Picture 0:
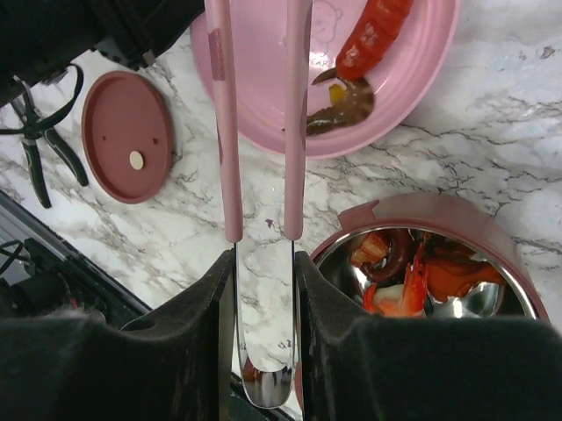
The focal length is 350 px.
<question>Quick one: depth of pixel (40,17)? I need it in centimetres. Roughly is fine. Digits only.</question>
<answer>19</answer>
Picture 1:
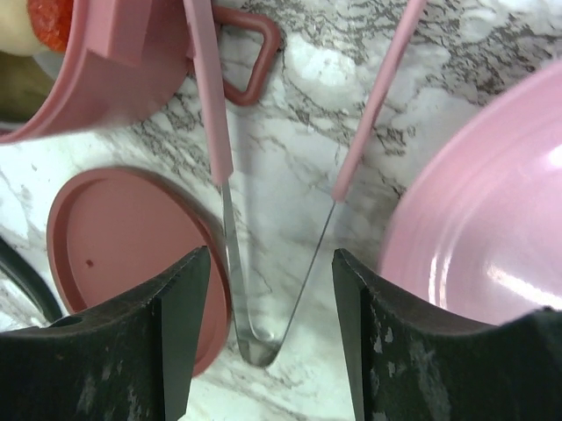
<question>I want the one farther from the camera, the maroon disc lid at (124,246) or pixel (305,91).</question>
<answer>maroon disc lid at (124,246)</answer>
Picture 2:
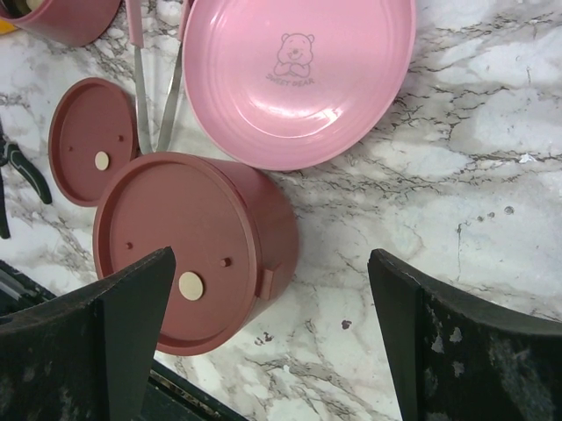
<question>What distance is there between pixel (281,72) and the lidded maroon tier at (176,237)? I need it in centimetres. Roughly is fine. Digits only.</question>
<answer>17</answer>
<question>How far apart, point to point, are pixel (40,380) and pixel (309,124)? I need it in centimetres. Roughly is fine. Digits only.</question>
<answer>26</answer>
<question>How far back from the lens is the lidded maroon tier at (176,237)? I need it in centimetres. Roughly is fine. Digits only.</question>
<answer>25</answer>
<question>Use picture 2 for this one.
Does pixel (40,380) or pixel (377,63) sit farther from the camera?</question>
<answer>pixel (377,63)</answer>
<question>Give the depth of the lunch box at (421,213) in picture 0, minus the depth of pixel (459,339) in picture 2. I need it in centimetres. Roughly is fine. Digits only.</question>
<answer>12</answer>
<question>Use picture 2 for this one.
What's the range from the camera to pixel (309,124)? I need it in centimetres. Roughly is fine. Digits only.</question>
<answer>29</answer>
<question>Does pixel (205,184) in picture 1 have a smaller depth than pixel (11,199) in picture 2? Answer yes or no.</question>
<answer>Yes.</answer>
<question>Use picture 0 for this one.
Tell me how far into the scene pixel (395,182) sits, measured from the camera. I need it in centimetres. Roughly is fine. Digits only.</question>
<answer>28</answer>
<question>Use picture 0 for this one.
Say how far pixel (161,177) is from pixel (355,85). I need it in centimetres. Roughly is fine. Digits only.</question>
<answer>22</answer>
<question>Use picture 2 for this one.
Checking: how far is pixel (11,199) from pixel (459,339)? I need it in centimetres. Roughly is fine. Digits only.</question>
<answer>58</answer>
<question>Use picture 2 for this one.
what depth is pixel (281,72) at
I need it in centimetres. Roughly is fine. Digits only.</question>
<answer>30</answer>
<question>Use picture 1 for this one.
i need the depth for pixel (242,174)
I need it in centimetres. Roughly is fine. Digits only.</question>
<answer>18</answer>
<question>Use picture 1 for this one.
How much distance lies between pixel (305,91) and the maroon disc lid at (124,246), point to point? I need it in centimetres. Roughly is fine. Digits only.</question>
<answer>15</answer>
